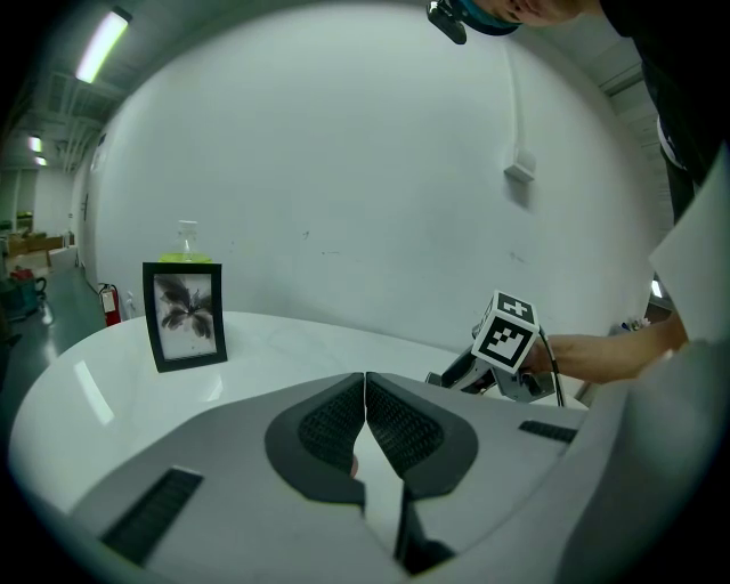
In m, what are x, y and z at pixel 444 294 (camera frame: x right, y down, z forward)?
(0.221, 0.016, 0.449)

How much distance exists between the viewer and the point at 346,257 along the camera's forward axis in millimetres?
448

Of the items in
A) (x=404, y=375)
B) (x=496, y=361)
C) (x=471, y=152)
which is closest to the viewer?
(x=496, y=361)

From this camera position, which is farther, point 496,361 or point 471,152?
point 471,152

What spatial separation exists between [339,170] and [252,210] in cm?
28.1

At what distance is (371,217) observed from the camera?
1.388 ft

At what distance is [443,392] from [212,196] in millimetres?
759

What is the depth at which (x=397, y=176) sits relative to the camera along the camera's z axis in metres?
0.395

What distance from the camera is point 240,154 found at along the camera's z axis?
0.401 meters

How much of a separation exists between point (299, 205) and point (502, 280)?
2.019 feet

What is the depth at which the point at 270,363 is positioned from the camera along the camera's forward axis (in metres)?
0.264

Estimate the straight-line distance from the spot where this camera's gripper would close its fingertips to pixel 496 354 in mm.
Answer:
172

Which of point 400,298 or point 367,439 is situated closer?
point 367,439

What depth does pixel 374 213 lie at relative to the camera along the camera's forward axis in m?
0.420

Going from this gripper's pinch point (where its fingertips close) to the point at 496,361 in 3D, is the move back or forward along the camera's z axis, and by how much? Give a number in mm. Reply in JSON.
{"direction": "forward", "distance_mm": 66}

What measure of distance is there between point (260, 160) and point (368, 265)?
464 millimetres

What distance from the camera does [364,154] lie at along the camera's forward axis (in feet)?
1.271

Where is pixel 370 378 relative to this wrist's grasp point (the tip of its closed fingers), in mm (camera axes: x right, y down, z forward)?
(-4, 1, -12)

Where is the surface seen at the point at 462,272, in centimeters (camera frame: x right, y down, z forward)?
(26.9, -4.7, 43.2)

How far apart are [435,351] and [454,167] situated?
0.509m

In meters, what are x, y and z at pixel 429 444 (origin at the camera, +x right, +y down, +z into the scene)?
(0.027, 0.064, 0.054)

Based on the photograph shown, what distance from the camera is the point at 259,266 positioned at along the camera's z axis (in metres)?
0.471

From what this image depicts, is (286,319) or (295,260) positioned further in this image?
(295,260)

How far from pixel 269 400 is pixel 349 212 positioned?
43.7 cm

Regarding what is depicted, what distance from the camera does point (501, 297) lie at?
199mm

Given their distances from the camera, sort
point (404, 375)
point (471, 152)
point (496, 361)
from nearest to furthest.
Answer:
point (496, 361) < point (404, 375) < point (471, 152)

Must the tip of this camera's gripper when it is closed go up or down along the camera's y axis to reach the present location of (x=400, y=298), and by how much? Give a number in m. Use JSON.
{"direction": "up", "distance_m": 0.029}
